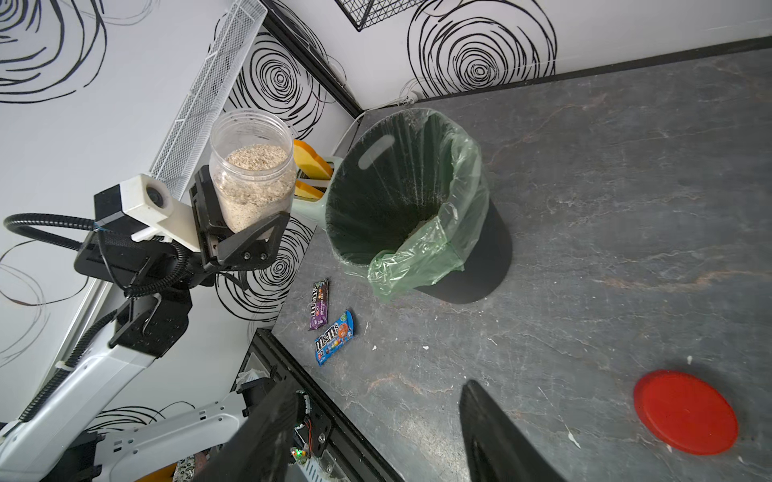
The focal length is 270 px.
Q1. Please state how far the jar at x=253, y=193 has to travel left/right, up/down and forward/back, in directions relative to the camera, to get to the red lid at x=682, y=409. Use centimeters. No need to be exact.
A1. Right: 42cm, down: 20cm and forward: 2cm.

Q2. Is the jar narrow enough to fit in a gripper that opens to 3.1cm? Return a boolean.
A2. False

